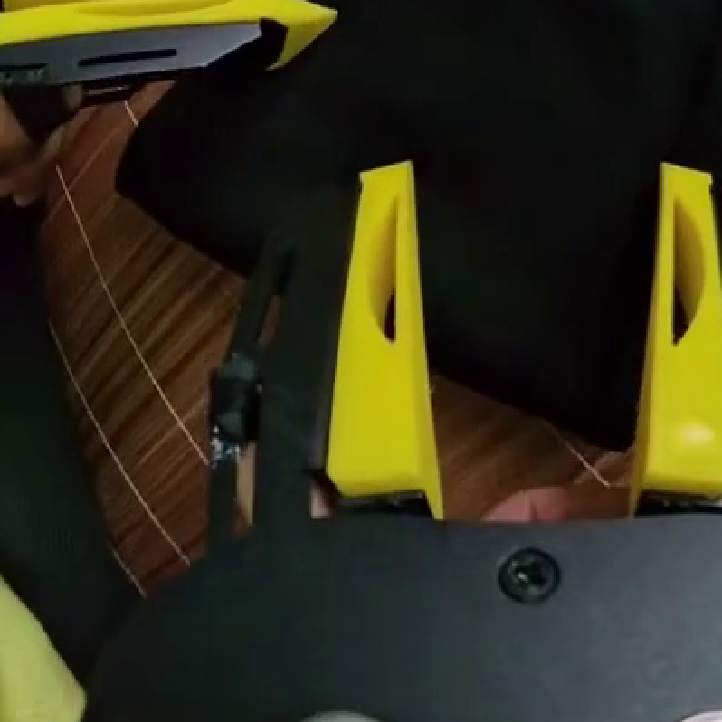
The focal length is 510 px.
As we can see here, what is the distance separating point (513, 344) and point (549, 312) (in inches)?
0.59

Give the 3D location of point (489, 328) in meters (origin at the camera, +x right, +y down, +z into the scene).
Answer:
(0.038, -0.009, 0.150)

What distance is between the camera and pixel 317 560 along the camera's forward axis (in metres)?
0.060

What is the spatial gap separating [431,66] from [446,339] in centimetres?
8.8

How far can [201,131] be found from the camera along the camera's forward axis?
0.554 ft

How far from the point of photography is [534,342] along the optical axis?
147 millimetres

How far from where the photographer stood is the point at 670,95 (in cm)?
11.8

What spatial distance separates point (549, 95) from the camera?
0.433 ft

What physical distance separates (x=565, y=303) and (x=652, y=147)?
5.6cm

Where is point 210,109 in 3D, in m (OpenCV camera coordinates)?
(-0.059, -0.083, 0.167)

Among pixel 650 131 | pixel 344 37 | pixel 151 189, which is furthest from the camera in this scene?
pixel 151 189

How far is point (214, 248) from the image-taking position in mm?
176

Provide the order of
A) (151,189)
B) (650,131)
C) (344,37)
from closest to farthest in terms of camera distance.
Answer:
1. (650,131)
2. (344,37)
3. (151,189)

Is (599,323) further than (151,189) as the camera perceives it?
No

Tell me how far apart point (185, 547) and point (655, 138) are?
0.822 feet

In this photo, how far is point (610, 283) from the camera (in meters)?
0.137

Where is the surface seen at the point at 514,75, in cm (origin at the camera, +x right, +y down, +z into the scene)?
(4.5, -8.9, 13.4)

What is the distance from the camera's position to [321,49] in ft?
0.506

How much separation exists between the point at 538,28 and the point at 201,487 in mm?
219

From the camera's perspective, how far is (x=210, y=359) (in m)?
0.204

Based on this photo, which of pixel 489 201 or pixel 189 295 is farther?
pixel 189 295

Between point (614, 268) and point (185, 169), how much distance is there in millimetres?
151

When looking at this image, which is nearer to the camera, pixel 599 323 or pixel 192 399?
pixel 599 323
